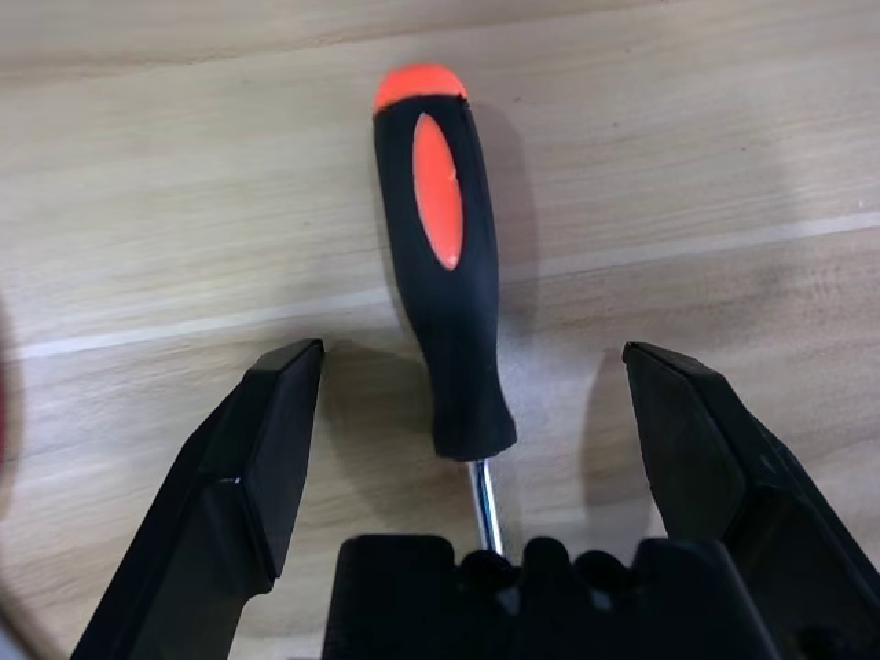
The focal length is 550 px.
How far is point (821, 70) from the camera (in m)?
0.141
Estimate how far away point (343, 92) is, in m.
0.136
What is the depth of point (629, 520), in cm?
12.8
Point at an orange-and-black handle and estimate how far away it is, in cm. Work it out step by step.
Location: (432, 171)
Endpoints: (415, 65), (477, 459)
Apparent size = sqrt((477 - 415)^2 + (459 - 65)^2) = 399 px
Physical size: about 9.2 cm
Depth = focal length * physical size / apparent size = 550 * 9.2 / 399 = 12.7 cm
